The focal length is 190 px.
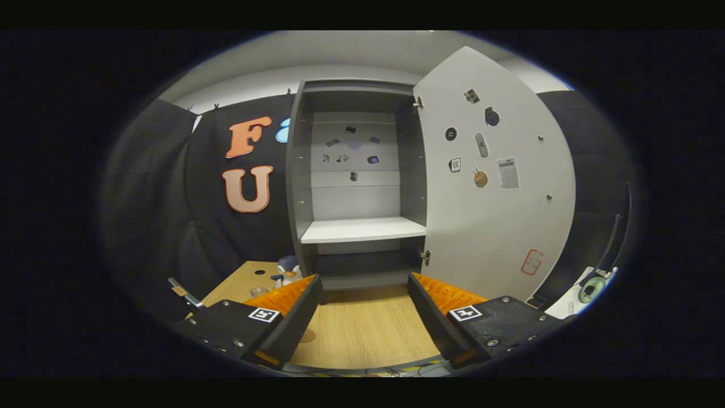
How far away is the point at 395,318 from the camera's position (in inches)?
17.63

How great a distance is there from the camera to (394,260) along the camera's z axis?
0.761 meters

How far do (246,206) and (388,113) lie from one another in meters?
0.974

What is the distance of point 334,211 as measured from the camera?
0.796 m

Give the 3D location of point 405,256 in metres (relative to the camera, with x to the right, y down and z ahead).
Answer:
(0.194, 0.254, 0.793)

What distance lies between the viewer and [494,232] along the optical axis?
0.248m

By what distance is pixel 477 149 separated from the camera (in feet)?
0.899

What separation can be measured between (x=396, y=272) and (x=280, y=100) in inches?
49.40

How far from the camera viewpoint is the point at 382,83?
48.7 centimetres

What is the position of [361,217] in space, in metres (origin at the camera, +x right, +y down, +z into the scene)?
(-0.008, 0.045, 0.817)

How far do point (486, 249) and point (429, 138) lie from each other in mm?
367

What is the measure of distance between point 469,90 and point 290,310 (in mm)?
454

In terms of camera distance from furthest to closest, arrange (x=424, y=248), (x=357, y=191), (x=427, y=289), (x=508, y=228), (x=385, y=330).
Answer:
1. (x=357, y=191)
2. (x=424, y=248)
3. (x=385, y=330)
4. (x=508, y=228)
5. (x=427, y=289)

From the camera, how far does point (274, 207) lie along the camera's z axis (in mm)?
924

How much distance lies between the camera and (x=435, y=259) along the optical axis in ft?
1.550

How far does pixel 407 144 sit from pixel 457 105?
0.370 metres

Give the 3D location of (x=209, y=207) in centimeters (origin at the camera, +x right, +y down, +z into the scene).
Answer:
(-97.5, -1.1, 83.4)

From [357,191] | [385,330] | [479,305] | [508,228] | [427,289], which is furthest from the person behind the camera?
[357,191]

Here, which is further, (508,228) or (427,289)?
(508,228)

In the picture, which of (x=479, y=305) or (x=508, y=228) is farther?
(x=508, y=228)

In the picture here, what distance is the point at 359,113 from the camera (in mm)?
770

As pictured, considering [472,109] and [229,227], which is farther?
[229,227]

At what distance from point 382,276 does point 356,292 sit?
0.118 m
